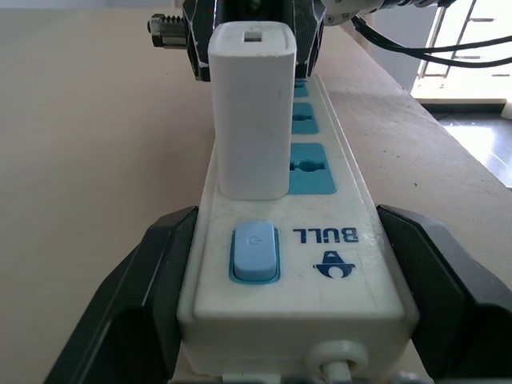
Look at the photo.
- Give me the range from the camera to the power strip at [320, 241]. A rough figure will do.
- 9 cm.
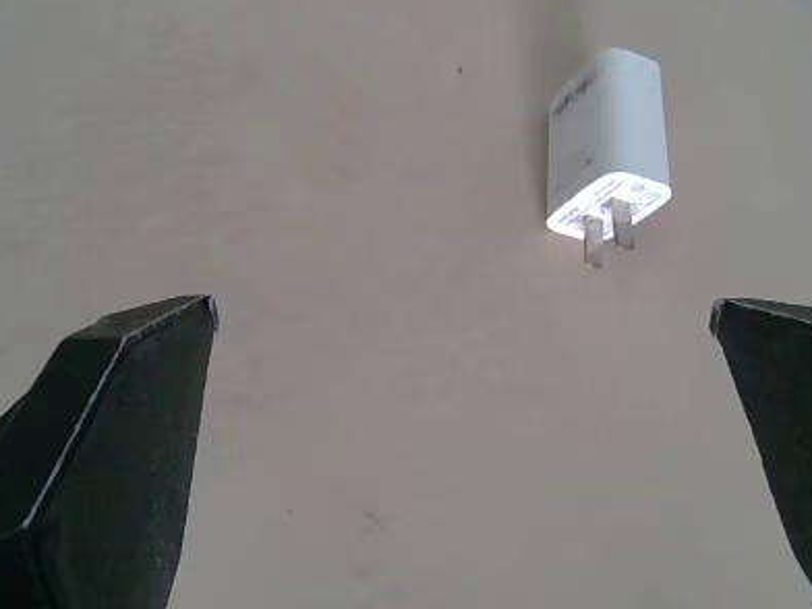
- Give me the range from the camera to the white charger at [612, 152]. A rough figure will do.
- 24 cm.
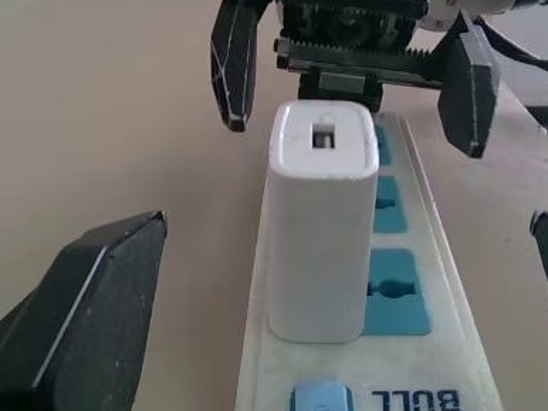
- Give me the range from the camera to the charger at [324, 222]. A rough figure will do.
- 12 cm.
